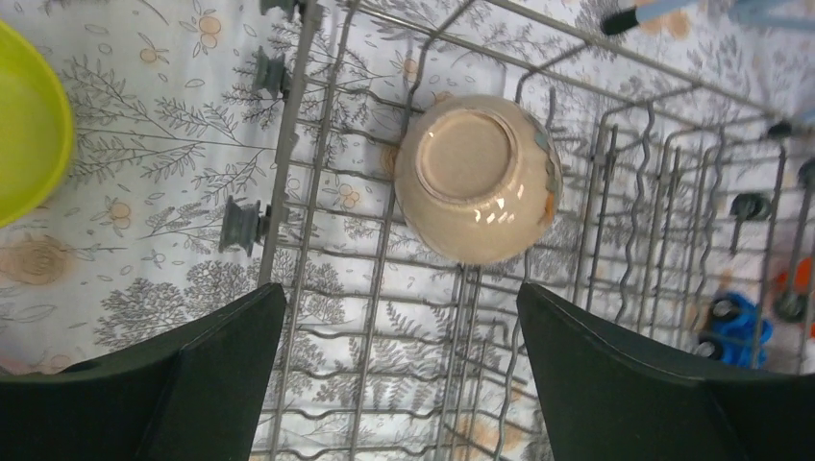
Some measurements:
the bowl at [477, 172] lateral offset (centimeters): right: 4.0
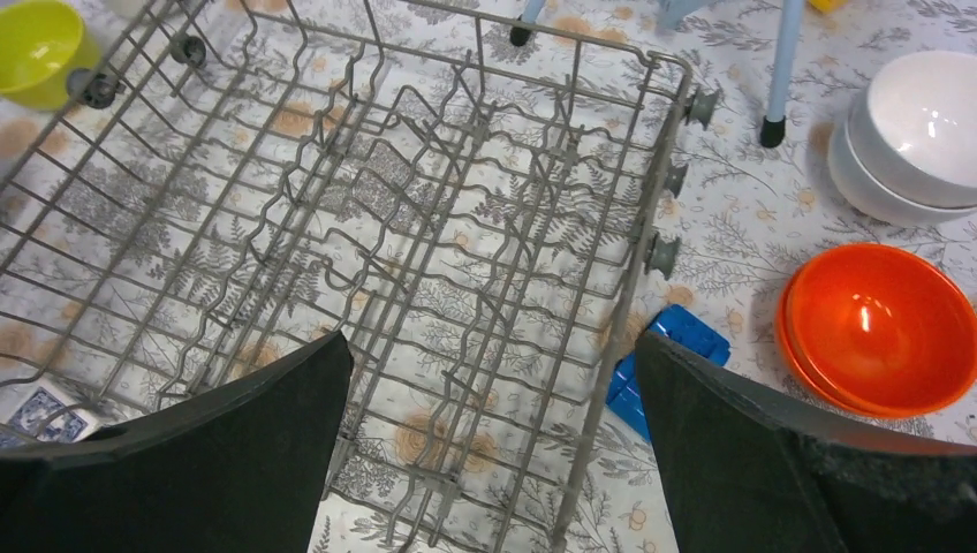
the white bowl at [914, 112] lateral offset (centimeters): right: 29.7
